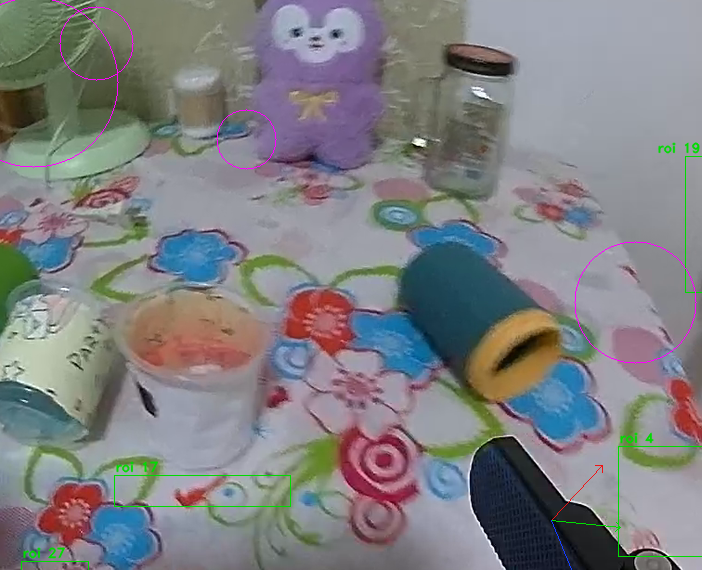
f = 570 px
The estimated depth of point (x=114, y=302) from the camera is 390mm.
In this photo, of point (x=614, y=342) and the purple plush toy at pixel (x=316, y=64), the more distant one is the purple plush toy at pixel (x=316, y=64).
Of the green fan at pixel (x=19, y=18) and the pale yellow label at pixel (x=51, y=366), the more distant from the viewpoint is the green fan.
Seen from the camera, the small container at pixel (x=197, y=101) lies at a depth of 622mm.
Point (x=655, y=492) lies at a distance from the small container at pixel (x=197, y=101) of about 592mm.
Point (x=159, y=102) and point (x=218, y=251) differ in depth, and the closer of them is point (x=218, y=251).
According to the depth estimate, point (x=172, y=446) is 278mm from the camera.
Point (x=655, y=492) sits 298mm from the camera.
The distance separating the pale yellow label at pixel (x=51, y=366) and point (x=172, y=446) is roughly 75mm.
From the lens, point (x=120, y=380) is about 331mm away.
